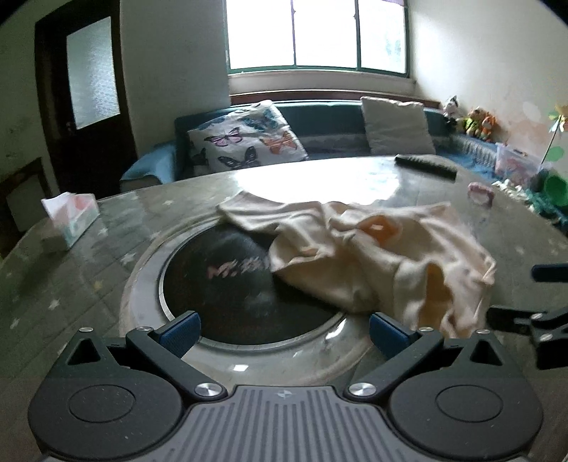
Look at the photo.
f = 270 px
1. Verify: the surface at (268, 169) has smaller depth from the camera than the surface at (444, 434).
no
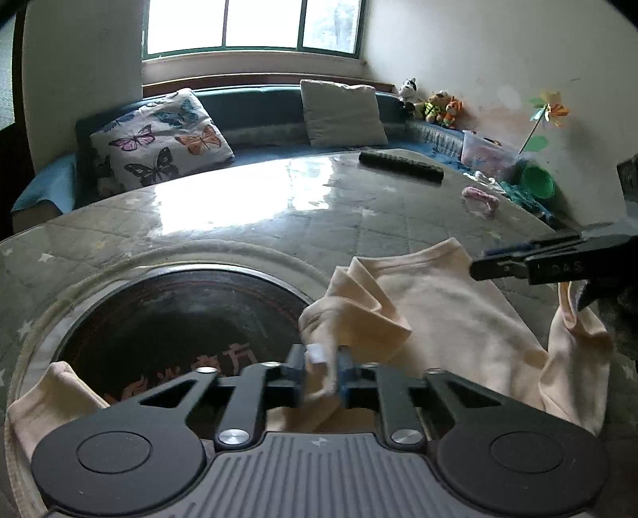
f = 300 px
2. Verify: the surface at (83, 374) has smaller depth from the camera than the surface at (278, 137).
yes
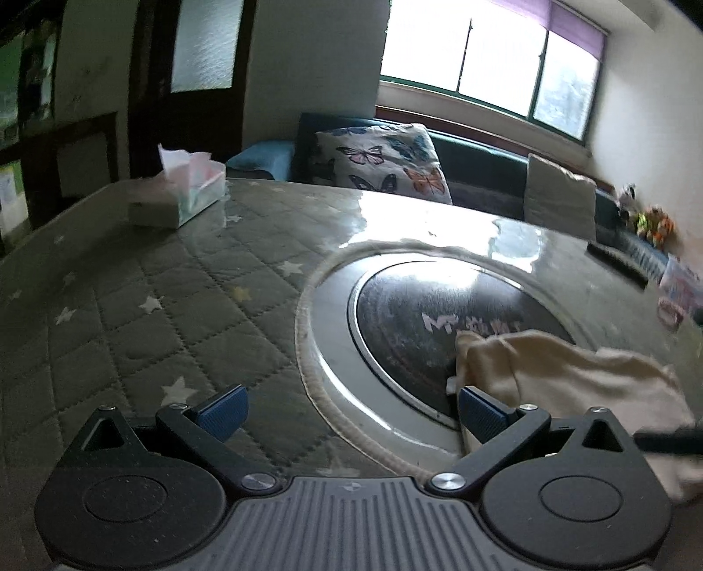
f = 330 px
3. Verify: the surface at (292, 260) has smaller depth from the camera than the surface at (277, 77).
yes
